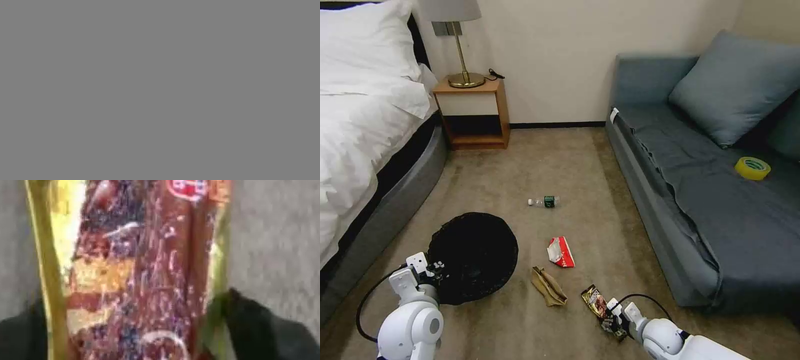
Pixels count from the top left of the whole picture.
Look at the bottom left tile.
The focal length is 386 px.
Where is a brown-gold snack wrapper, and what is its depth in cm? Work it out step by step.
Pixel: (135, 275)
Edge pixels: (46, 304), (227, 303)
Size in the image = √((227 − 46)² + (304 − 303)²) = 181 px
Real size ≈ 5.7 cm
Distance = focal length × real size ÷ size in the image = 386 × 5.7 ÷ 181 = 12.2 cm
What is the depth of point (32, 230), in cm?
12.6
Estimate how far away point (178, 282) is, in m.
0.120
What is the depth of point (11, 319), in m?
0.108
